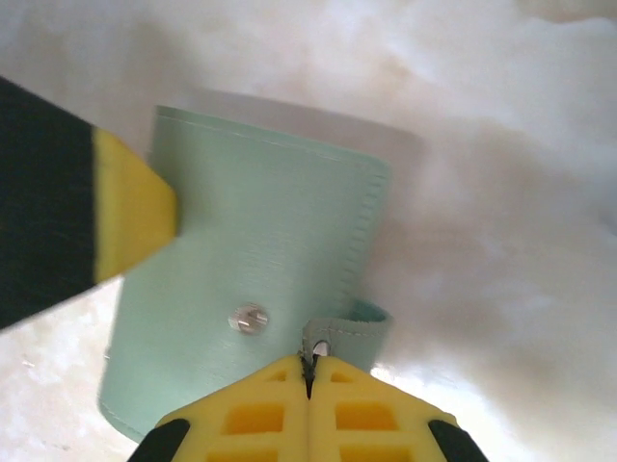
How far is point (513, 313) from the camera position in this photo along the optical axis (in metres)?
0.113

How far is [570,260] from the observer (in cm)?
10.8

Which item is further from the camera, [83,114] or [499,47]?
[83,114]

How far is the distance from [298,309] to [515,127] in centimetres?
8.0

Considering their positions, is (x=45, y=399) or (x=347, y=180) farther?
(x=45, y=399)

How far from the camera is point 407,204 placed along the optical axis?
116 mm

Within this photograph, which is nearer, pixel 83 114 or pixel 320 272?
pixel 320 272

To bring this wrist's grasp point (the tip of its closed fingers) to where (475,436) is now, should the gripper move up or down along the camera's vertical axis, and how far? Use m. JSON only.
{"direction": "down", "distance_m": 0.029}

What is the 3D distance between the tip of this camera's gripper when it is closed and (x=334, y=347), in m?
0.014

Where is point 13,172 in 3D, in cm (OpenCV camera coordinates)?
(-5.5, -1.2, 7.0)

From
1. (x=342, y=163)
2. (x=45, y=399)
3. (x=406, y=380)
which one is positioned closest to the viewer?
(x=342, y=163)

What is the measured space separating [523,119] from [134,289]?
128mm

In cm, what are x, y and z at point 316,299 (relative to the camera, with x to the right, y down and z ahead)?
(0.2, 1.8, 10.5)

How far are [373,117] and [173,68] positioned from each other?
70 millimetres

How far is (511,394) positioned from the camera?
0.115 metres

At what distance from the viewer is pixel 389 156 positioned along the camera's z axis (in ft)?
0.379

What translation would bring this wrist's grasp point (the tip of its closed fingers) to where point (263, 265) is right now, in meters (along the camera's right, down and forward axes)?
(-0.013, -0.027, 0.014)

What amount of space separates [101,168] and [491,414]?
5.07 inches

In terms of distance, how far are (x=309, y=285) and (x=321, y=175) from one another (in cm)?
3.0

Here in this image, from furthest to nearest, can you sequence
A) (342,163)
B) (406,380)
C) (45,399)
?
(45,399)
(406,380)
(342,163)

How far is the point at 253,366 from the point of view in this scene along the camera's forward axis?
11.1 cm

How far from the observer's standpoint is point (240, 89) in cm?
12.3

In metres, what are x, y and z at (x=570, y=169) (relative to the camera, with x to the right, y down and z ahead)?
(0.073, -0.018, 0.105)

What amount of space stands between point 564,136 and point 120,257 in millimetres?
120

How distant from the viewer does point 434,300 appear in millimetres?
117

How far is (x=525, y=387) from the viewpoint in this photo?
11.4cm

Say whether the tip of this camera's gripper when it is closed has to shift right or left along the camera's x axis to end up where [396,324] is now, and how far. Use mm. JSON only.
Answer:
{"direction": "right", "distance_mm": 27}
